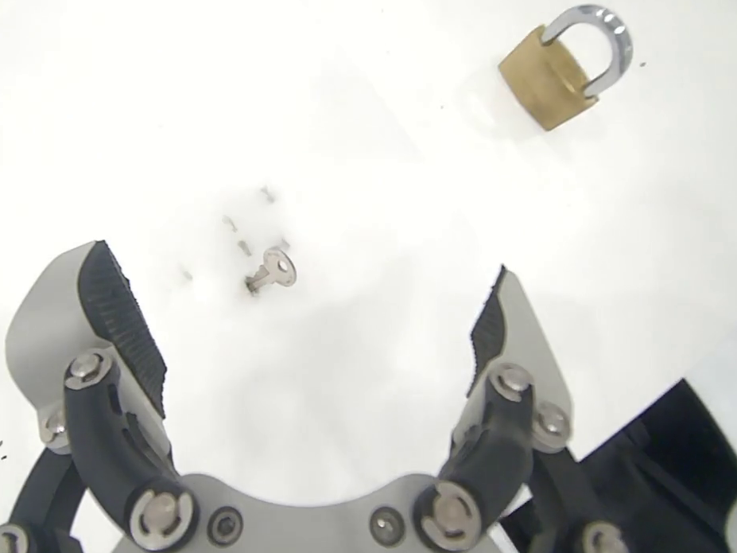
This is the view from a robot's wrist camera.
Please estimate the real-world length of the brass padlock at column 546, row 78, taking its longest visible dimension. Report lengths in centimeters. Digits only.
6.0

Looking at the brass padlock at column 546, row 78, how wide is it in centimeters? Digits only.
4.1

